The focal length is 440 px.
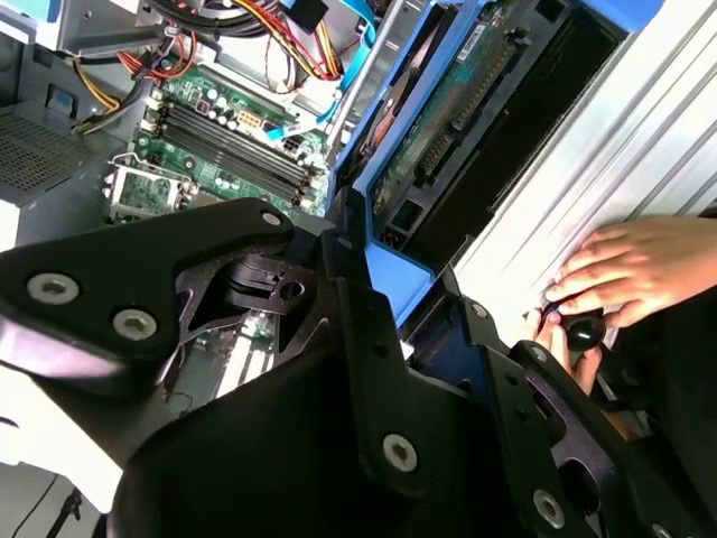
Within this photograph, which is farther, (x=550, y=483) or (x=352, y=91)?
(x=352, y=91)

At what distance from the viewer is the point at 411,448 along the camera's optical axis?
2.64 inches

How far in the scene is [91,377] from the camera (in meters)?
0.063

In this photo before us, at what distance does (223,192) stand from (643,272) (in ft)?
1.328

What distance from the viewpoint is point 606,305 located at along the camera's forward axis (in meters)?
0.431

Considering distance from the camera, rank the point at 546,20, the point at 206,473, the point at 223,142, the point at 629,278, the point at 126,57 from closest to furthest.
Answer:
the point at 206,473, the point at 546,20, the point at 126,57, the point at 223,142, the point at 629,278

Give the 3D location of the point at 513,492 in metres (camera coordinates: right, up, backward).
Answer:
(0.024, -0.035, -0.068)

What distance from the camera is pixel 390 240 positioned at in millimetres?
138

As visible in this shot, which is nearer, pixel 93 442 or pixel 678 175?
pixel 93 442

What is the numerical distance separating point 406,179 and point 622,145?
1.221ft

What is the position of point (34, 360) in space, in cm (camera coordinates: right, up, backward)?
(-4.5, -1.3, -6.1)

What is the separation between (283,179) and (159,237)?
33.4 cm

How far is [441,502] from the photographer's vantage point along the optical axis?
0.068 m

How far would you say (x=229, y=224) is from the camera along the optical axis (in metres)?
0.098

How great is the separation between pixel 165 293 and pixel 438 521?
2.20 inches

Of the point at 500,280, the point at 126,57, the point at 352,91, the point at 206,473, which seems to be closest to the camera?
the point at 206,473

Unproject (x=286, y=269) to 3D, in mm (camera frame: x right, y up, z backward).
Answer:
(-17, -1, -106)

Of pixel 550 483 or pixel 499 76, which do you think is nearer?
pixel 550 483

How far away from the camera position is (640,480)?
0.290ft

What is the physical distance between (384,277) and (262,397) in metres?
0.067

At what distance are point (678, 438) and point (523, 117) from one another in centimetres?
66.2

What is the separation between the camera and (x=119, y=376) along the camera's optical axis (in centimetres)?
6.3

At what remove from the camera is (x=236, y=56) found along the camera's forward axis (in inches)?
14.63
